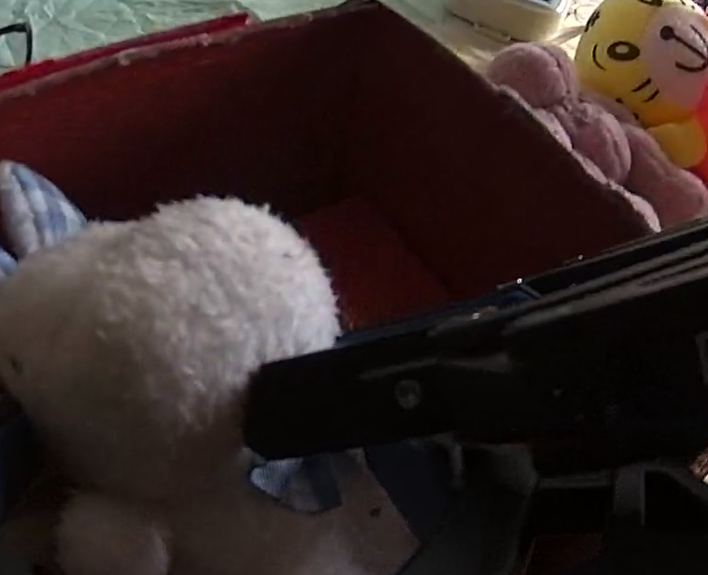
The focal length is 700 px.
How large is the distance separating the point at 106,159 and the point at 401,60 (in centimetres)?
11.0

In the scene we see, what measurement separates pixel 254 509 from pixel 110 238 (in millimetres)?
57

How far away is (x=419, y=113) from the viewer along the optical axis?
24.6cm

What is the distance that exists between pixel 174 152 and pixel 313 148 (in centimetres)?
6.2

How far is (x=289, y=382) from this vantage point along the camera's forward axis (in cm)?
11.7

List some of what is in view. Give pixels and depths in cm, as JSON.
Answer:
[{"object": "white toy rabbit", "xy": [169, 350], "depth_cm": 11.3}, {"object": "mauve bear", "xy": [599, 135], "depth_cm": 36.5}, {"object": "yellow tiger toy", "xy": [692, 79], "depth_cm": 39.5}, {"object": "red cardboard box", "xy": [384, 51], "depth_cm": 24.6}]

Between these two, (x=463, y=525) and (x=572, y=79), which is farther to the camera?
(x=572, y=79)

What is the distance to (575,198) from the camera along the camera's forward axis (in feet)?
0.666

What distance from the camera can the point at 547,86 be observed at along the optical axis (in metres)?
0.377

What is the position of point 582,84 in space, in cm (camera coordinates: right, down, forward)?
(15.3, -12.7, 42.4)

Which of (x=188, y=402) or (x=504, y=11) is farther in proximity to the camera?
(x=504, y=11)

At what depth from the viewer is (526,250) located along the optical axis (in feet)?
0.751

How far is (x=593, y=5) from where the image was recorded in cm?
57.0

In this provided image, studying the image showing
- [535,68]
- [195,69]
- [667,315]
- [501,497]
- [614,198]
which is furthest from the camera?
[535,68]

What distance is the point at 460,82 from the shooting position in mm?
223

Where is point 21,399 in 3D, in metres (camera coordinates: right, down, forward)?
(-0.061, 0.022, 0.118)

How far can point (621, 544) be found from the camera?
0.247 ft
